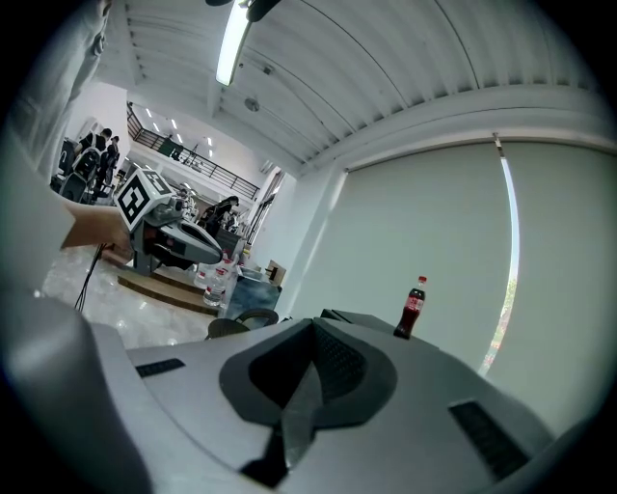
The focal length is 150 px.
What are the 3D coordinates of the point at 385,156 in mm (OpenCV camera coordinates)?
(795, -994, 1356)

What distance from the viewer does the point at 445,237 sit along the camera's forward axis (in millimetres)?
751

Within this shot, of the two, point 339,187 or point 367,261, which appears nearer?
point 367,261

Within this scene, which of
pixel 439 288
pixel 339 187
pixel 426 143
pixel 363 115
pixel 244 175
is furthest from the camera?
pixel 244 175

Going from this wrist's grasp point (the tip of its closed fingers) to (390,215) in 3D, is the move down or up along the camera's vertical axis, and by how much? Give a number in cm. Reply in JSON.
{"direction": "up", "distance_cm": 32.3}

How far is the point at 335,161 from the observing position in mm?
1851

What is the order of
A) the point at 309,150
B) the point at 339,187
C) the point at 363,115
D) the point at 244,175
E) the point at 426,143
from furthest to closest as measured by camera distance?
the point at 244,175 > the point at 309,150 > the point at 339,187 > the point at 363,115 > the point at 426,143

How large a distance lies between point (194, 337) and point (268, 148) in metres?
2.977

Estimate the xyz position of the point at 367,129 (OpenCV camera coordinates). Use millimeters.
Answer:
(636, -1360, 1359)

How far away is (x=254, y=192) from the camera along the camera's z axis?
6.300 meters

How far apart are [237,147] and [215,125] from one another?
4.345 metres

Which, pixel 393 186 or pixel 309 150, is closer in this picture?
pixel 393 186

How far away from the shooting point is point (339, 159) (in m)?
1.825

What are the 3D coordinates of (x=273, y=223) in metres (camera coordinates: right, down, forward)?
(-0.801, -0.480, 2.869)

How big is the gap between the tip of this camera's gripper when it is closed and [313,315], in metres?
1.452

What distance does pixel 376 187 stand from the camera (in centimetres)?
138.0

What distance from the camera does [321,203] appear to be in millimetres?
1772

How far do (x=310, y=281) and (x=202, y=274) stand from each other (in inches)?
62.28

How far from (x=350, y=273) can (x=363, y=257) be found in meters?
0.189

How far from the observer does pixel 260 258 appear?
2680 mm

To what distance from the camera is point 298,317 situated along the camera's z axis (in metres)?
1.555

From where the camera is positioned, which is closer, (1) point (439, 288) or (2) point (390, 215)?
(1) point (439, 288)

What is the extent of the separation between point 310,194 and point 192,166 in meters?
6.451

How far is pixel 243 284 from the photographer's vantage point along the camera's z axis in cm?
136.2

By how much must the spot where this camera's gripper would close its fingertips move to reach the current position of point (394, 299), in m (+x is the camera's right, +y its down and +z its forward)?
(0.567, 0.307, 0.783)

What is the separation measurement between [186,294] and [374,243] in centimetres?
241.5

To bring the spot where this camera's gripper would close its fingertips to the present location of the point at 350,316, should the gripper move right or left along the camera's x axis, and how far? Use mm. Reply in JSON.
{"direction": "right", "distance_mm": 159}
